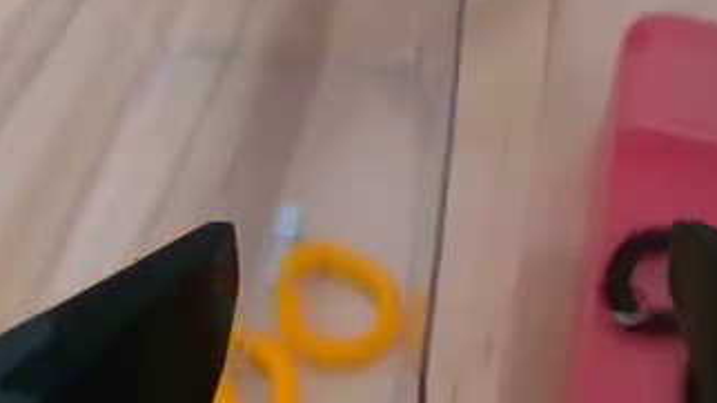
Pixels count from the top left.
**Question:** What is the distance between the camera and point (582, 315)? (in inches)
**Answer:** 11.8 inches

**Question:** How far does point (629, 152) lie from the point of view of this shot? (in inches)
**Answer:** 13.3 inches

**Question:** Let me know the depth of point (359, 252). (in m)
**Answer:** 0.320 meters

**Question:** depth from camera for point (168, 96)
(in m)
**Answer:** 0.364 meters

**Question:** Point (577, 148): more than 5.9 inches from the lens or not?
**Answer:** yes

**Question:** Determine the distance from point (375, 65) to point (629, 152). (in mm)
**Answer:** 133 millimeters

